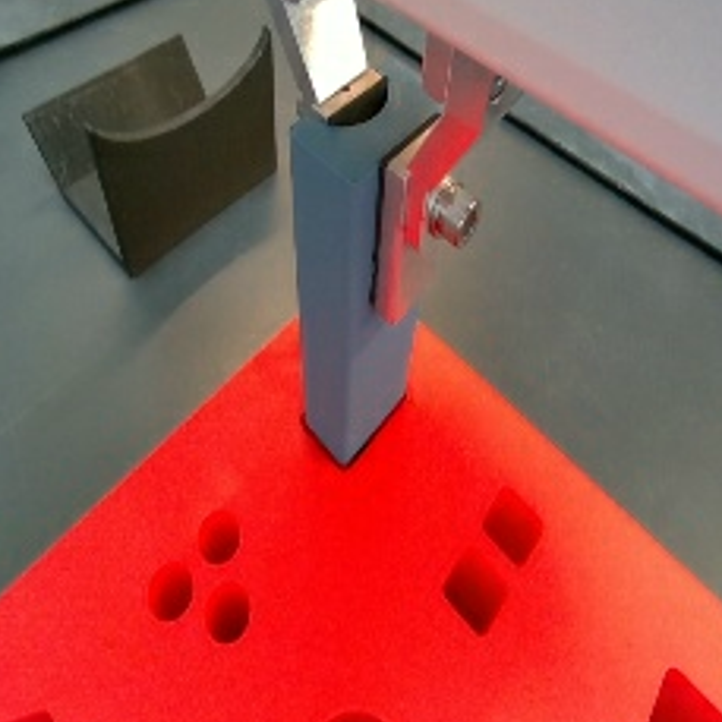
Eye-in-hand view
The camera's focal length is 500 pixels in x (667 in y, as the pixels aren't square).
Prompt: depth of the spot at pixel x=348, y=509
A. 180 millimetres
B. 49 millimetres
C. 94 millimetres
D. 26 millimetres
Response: A.

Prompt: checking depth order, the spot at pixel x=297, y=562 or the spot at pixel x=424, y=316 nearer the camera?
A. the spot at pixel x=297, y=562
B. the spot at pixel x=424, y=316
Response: A.

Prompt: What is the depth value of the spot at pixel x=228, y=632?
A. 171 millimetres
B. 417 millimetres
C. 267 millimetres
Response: A.

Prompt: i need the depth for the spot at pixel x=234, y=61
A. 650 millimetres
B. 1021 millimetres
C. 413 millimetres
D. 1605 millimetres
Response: C.

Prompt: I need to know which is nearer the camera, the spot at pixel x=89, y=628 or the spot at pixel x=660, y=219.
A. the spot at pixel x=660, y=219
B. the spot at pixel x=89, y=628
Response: B.

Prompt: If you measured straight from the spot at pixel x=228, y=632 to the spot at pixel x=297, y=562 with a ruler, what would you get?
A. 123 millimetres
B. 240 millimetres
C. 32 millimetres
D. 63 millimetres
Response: C.

